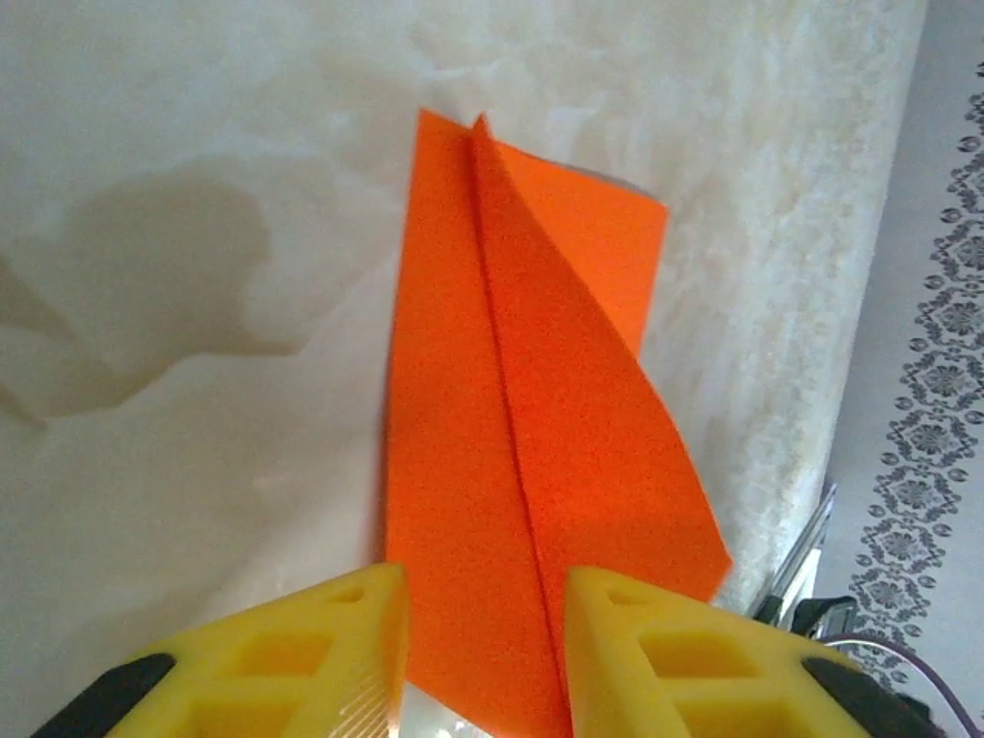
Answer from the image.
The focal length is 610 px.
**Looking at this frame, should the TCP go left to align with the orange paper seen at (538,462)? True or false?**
false

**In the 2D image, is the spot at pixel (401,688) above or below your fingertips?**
below

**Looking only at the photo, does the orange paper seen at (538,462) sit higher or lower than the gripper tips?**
higher

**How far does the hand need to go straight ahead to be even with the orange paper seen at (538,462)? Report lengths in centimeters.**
around 3 centimeters

